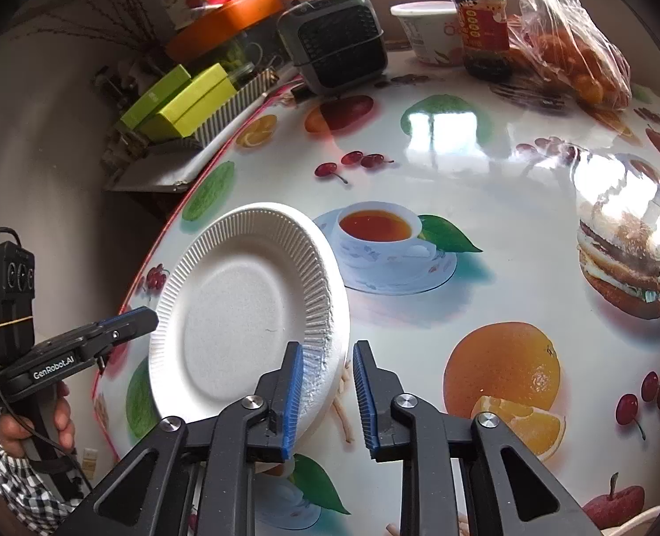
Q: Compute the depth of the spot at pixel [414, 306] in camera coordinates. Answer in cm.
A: 14.4 centimeters
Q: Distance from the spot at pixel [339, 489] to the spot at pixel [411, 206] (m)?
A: 0.179 meters
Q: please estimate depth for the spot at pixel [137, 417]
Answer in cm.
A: 18.3 centimeters
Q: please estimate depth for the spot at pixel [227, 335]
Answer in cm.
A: 16.4 centimeters
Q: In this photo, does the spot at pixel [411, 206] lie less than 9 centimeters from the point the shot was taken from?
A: no
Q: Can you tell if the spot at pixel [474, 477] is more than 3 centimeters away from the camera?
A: yes
